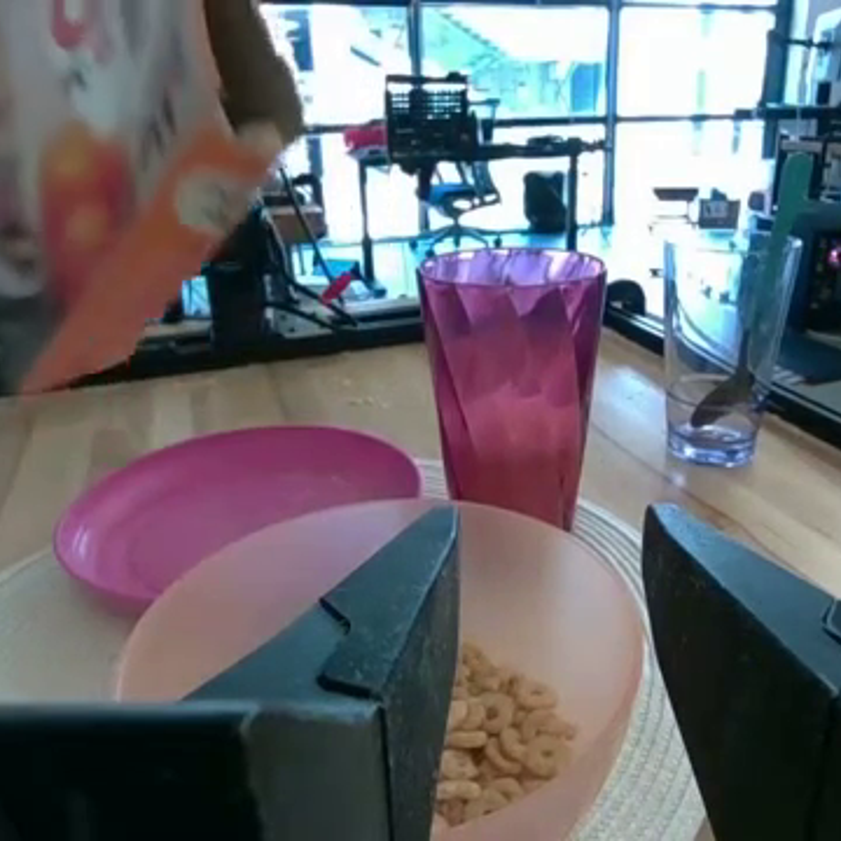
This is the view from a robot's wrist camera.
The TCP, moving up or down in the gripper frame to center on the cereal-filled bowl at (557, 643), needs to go 5 inches down.
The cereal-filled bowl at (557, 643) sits 8 inches from the gripper's fingertips.
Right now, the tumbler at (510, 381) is 9 inches from the gripper tips.
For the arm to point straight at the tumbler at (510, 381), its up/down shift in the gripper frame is 2 inches down.
